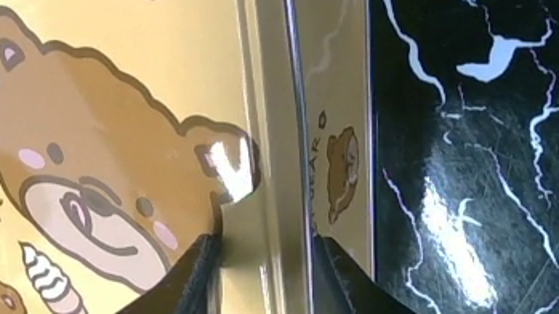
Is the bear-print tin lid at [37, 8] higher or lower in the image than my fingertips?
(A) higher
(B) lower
A

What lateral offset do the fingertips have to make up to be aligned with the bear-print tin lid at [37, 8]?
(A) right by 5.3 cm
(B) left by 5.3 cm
B

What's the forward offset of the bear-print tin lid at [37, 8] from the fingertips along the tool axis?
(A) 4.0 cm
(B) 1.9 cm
A

